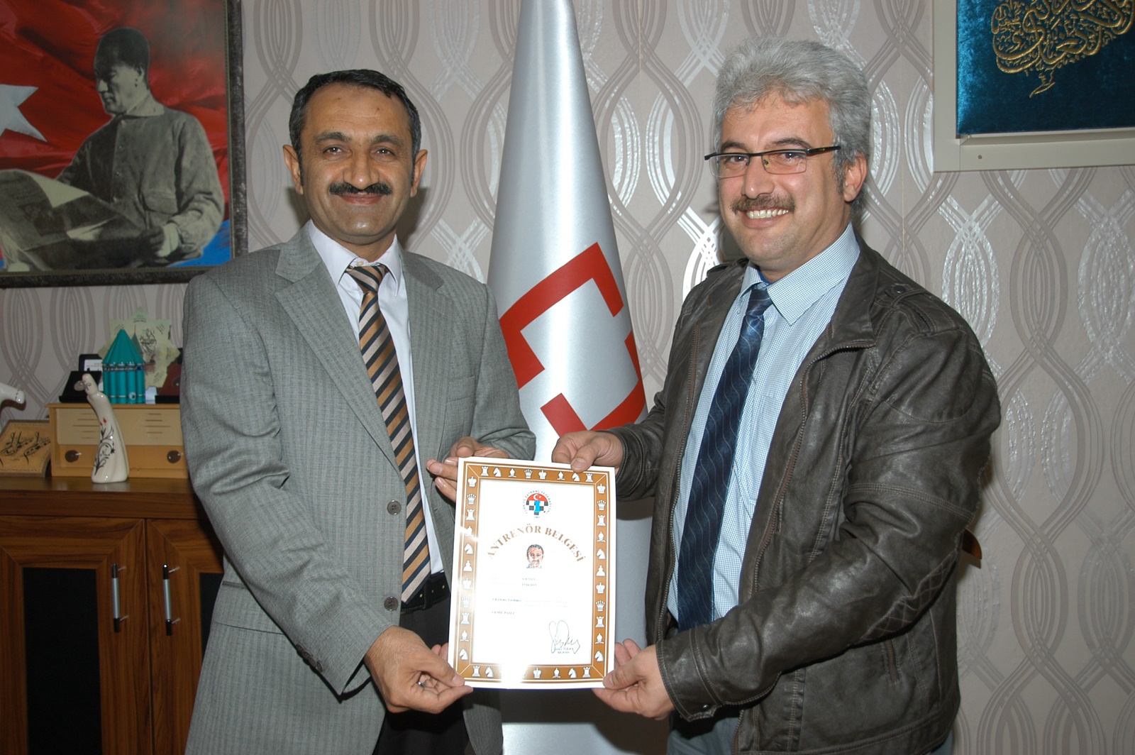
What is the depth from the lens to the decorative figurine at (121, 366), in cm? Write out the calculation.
Edge pixels: (122, 328), (123, 403)
Physical span across the view ≈ 16.2 cm
Span in the image = √((123 − 122)² + (403 − 328)²) = 75 px
Focal length ≈ 1040 px
Distance = focal length × physical span ÷ span in the image = 1040 × 16.2 ÷ 75 = 224.6 cm
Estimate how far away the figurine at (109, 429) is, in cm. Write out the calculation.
Edge pixels: (89, 373), (101, 483)
Physical span across the view ≈ 22.7 cm
Span in the image = √((101 − 89)² + (483 − 373)²) = 111 px
Distance = focal length × physical span ÷ span in the image = 1040 × 22.7 ÷ 111 = 212.7 cm
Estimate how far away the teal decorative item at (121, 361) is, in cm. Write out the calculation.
Edge pixels: (122, 329), (122, 403)
Physical span across the view ≈ 16.2 cm
Span in the image = 403 − 329 = 74 px
Distance = focal length × physical span ÷ span in the image = 1040 × 16.2 ÷ 74 = 227.7 cm
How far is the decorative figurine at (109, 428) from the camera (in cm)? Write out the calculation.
Edge pixels: (90, 373), (107, 483)
Physical span across the view ≈ 22.8 cm
Span in the image = √((107 − 90)² + (483 − 373)²) = 111 px
Distance = focal length × physical span ÷ span in the image = 1040 × 22.8 ÷ 111 = 213.6 cm
